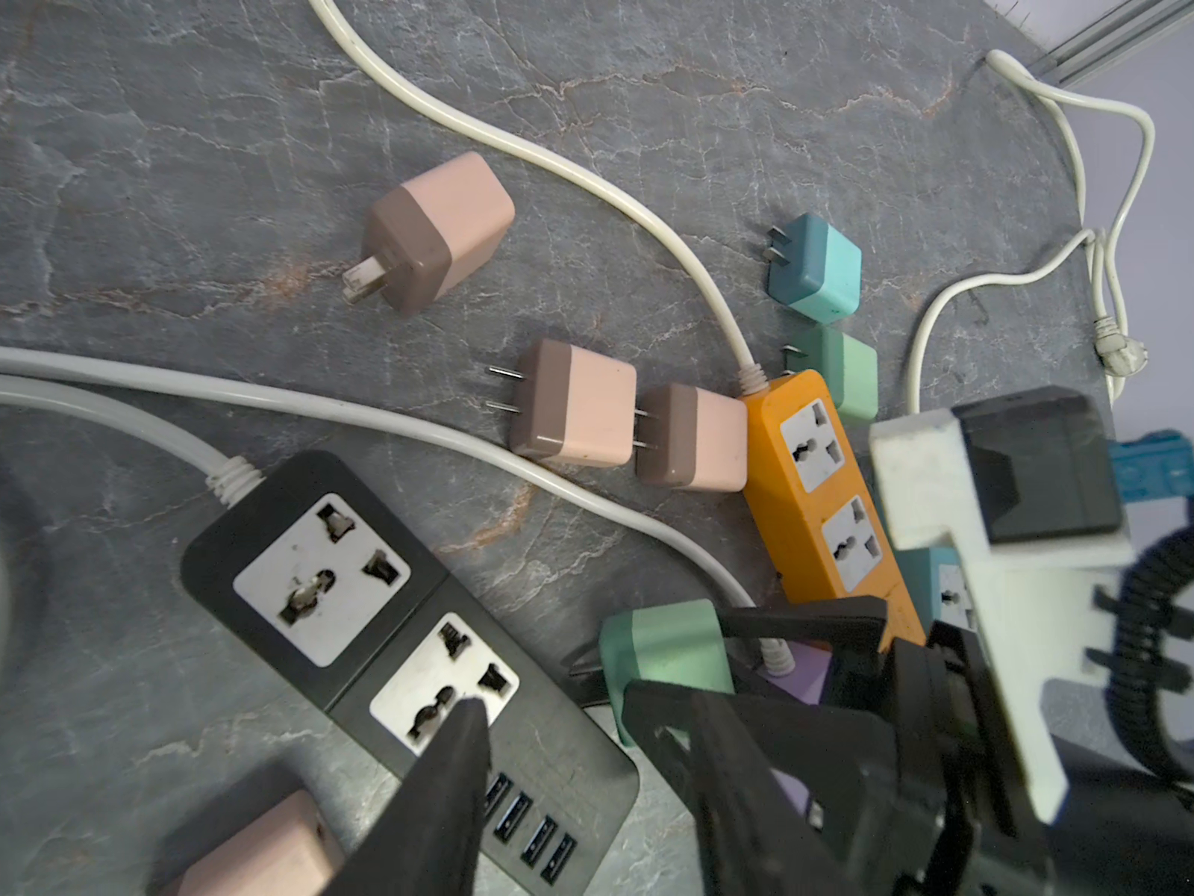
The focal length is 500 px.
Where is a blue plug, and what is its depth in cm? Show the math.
Position in the image: (815, 266)
Opposite edges: (770, 244), (860, 292)
Size in the image = sqrt((860 - 770)**2 + (292 - 244)**2) = 102 px
Physical size ~ 5.5 cm
Depth = focal length * physical size / size in the image = 500 * 5.5 / 102 = 27.0 cm
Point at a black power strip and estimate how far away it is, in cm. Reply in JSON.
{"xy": [397, 621], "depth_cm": 15.2}
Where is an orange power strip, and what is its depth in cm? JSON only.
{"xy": [815, 479], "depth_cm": 23.9}
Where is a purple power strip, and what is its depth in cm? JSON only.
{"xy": [804, 673], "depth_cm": 23.1}
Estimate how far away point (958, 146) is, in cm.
41.0
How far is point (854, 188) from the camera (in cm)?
33.7
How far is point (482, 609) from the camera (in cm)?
16.4
